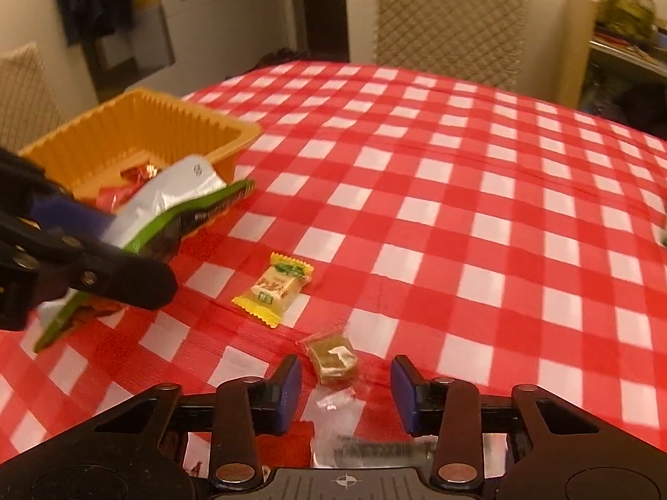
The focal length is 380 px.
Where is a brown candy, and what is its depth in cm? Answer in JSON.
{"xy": [331, 356], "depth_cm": 18.1}
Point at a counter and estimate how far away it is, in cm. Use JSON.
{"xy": [449, 205], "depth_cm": 27.3}
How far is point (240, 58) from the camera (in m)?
2.321
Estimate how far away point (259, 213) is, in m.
0.278
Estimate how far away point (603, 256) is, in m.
0.231
